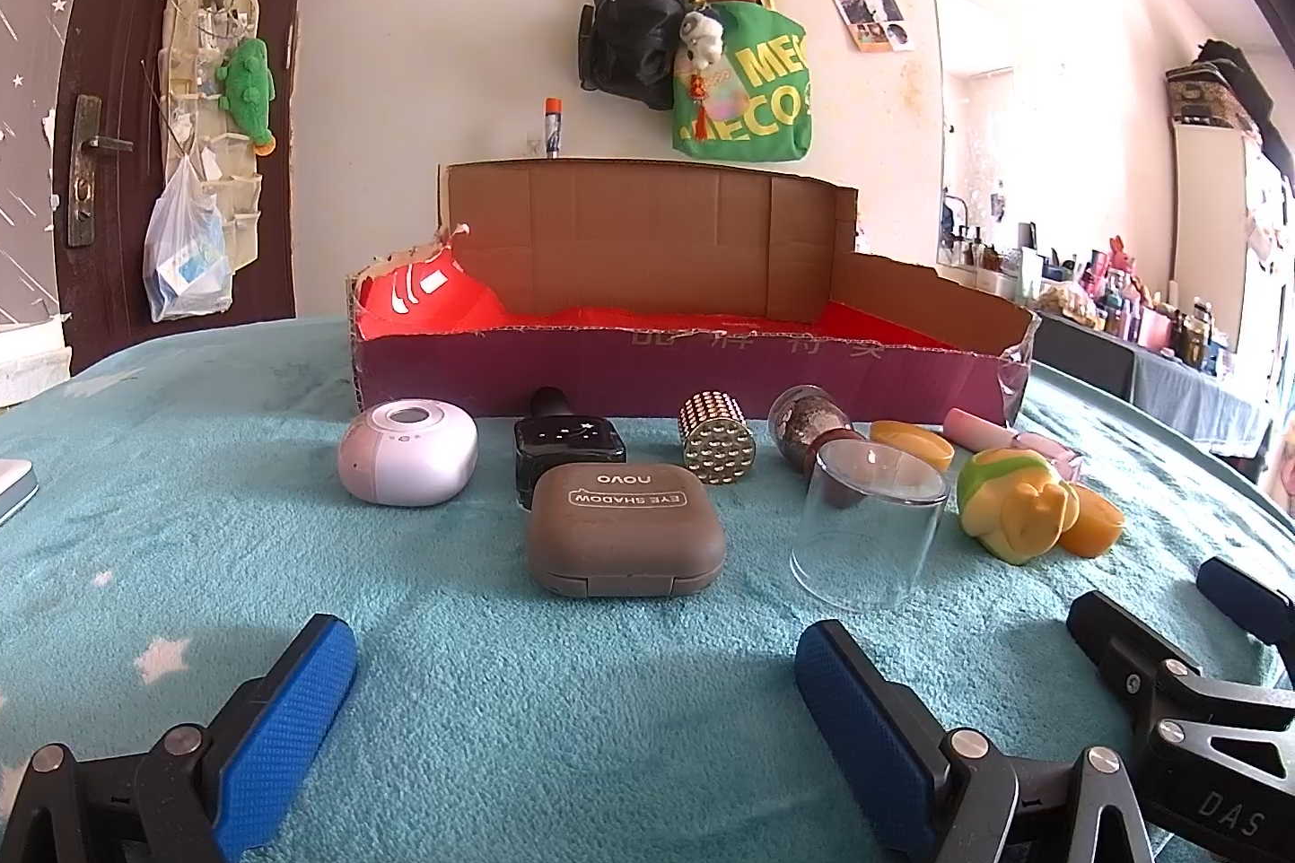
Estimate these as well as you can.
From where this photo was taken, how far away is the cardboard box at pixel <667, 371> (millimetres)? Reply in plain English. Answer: In this image, the depth of the cardboard box at pixel <667, 371> is roughly 229 mm.
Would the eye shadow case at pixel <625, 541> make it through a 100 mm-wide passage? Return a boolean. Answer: true
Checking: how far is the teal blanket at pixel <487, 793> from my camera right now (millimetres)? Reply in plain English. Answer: In camera coordinates, the teal blanket at pixel <487, 793> has a depth of 80 mm.
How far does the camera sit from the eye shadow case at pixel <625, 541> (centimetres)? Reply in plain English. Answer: Seen from the camera, the eye shadow case at pixel <625, 541> lies at a depth of 12.6 cm.
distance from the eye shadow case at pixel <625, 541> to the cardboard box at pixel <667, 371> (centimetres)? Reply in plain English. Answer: The direct distance between the eye shadow case at pixel <625, 541> and the cardboard box at pixel <667, 371> works out to 12.1 cm.
